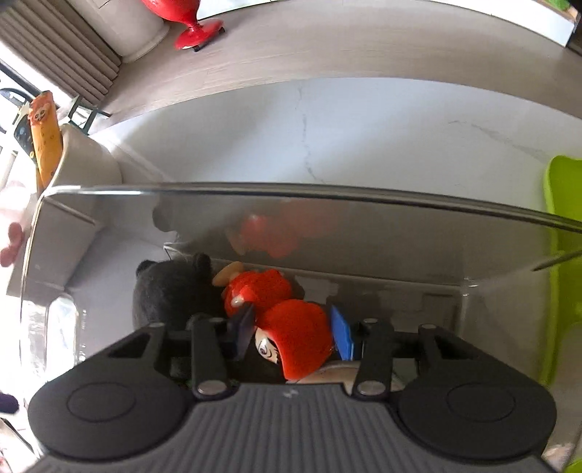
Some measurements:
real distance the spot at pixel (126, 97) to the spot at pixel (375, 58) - 1.244 meters
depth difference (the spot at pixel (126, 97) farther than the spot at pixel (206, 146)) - 0.813 meters
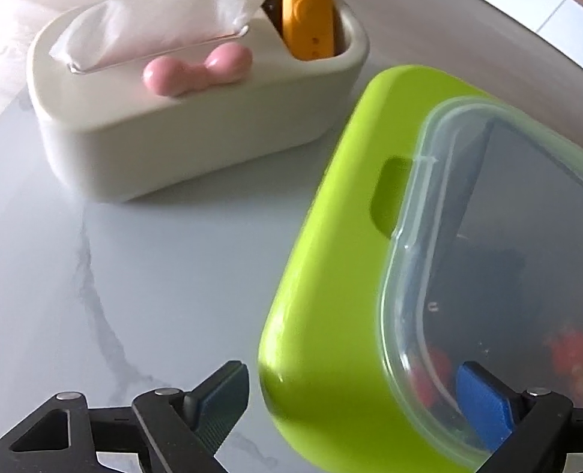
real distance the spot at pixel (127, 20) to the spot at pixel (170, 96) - 0.060 meters
